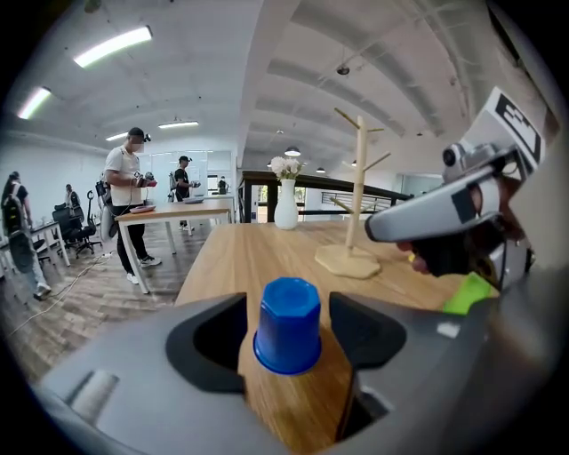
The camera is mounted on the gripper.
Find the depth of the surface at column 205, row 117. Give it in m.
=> Maybe 3.354 meters.
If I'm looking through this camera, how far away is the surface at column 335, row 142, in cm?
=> 539.9 centimeters.
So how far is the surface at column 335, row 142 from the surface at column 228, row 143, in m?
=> Roughly 4.613 meters in a straight line.
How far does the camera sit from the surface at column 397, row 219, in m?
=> Maybe 0.079 meters.
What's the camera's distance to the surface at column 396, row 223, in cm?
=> Around 8.1 centimeters.
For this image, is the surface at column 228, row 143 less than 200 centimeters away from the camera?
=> no
